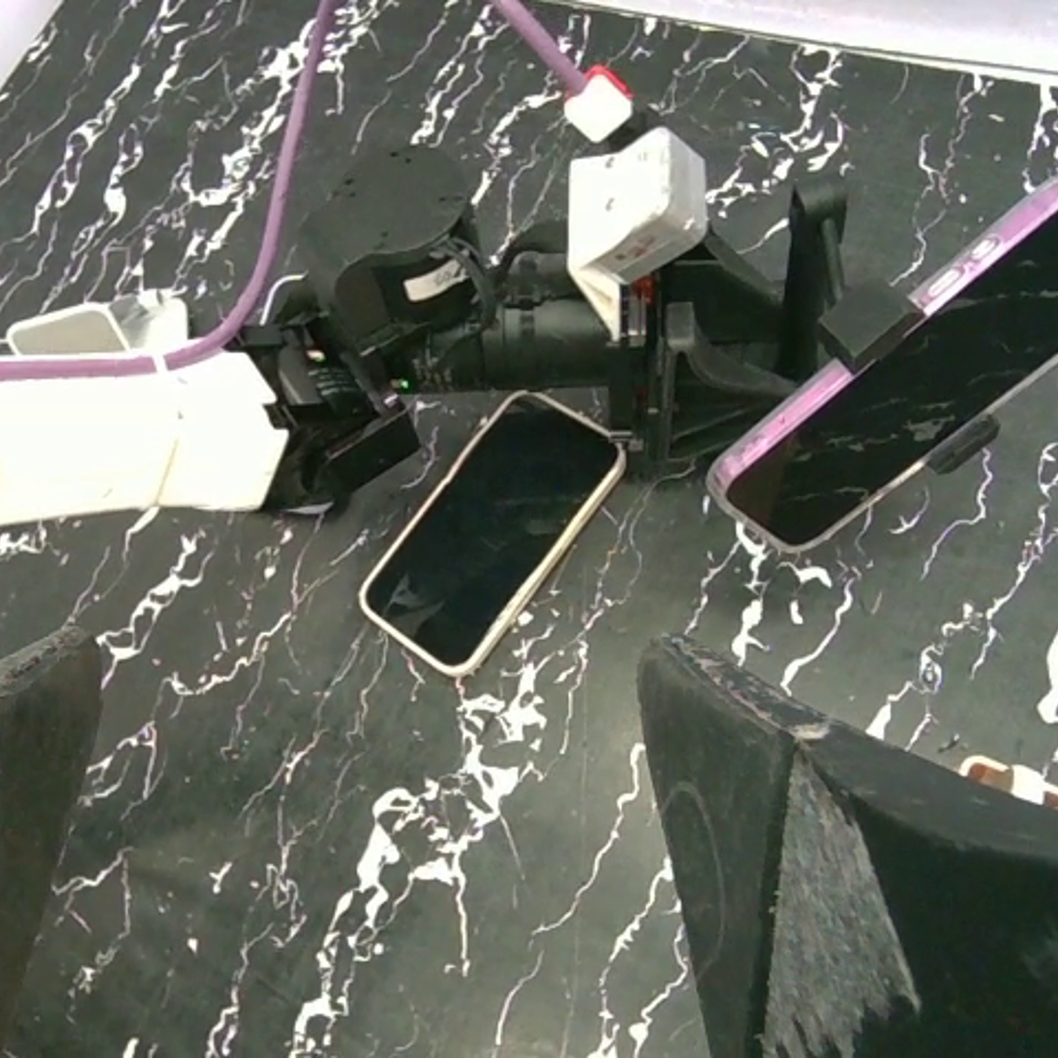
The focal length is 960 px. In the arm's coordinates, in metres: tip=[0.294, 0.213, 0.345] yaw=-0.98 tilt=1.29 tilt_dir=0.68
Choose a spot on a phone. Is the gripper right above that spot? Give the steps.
Phone: at (474, 552)
Spot straight below the gripper: (612, 845)
Error right in the image ≈ -0.056 m
Error up in the image ≈ 0.147 m
Image right, in the arm's axes = (cos(yaw), sin(yaw)) = (cos(-0.98), sin(-0.98)) = (0.557, -0.830)
Image up, in the arm's axes = (-sin(yaw), cos(yaw)) = (0.830, 0.557)
Move = error right × image right + error up × image up = -0.056 × (0.557, -0.830) + 0.147 × (0.830, 0.557) = (0.091, 0.128) m
New position = tip + move = (0.294, 0.213) + (0.091, 0.128) = (0.385, 0.341) m
Distance to move = √(0.091² + 0.128²) = 0.157 m
Lined up (within 0.02 m)? 0.157 ≥ 0.02, so no
